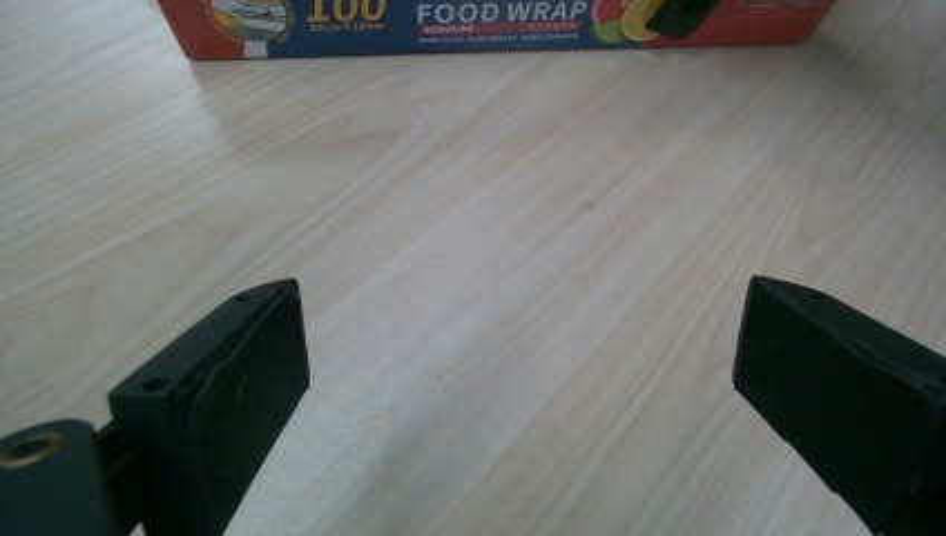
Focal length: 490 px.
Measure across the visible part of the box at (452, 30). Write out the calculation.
Physical size ≈ 33.4 cm
Endpoints: (172, 30), (813, 30)
Size in the image = 813 − 172 = 641 px
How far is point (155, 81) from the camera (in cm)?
21.9
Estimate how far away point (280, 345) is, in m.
0.09
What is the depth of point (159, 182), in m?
0.20
